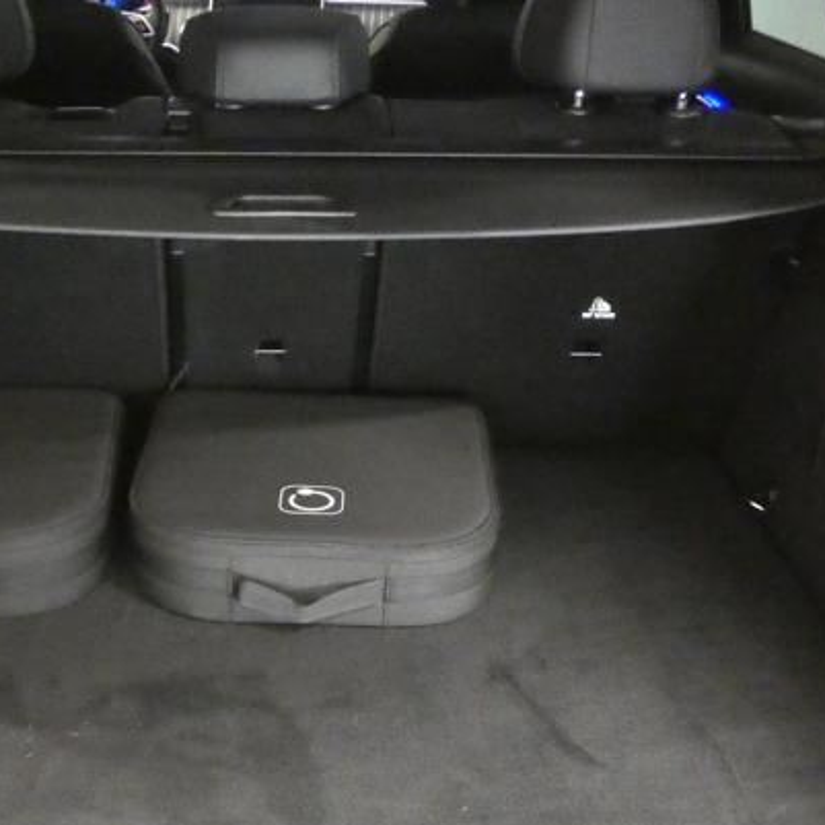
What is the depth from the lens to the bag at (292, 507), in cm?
153.6
